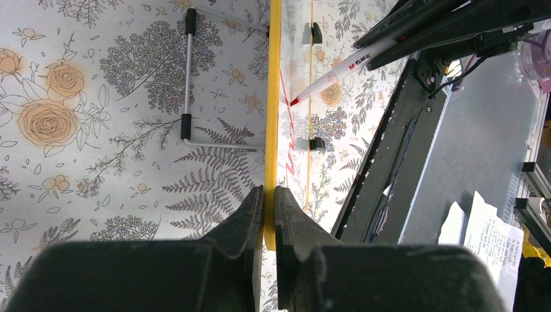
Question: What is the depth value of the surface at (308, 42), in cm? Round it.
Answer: Roughly 39 cm

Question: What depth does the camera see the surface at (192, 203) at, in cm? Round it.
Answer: Roughly 30 cm

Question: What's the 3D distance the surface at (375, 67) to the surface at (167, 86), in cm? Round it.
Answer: Roughly 21 cm

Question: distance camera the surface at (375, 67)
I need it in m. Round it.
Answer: Roughly 0.18 m

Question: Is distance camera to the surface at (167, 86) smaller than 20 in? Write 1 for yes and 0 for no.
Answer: 1

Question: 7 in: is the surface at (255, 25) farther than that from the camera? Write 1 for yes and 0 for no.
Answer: 1

